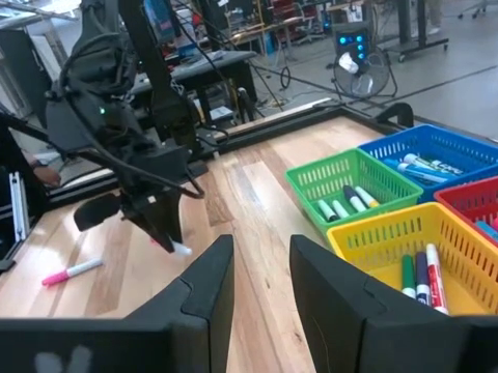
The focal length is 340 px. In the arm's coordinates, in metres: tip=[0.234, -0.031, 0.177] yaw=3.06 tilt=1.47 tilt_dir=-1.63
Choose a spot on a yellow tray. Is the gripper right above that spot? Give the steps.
Yellow tray: at (492, 288)
Going straight down, the gripper lands: below the image
Offset right in the image ≈ 0.165 m
Offset up in the image ≈ 0.113 m
Image right, in the arm's axes = (cos(yaw), sin(yaw)) = (cos(3.06), sin(3.06)) = (-0.997, 0.082)
Image up, in the arm's axes = (-sin(yaw), cos(yaw)) = (-0.082, -0.997)
Move = offset right * image right + offset up * image up = 0.165 * (-0.997, 0.082) + 0.113 * (-0.082, -0.997) = (-0.174, -0.099) m
New position = tip + move = (0.234, -0.031) + (-0.174, -0.099) = (0.060, -0.130) m
Length of the move = sqrt((-0.174)^2 + (-0.099)^2) = 0.200 m
Lined up (within 0.02 m)? 0.200 >= 0.02, so no
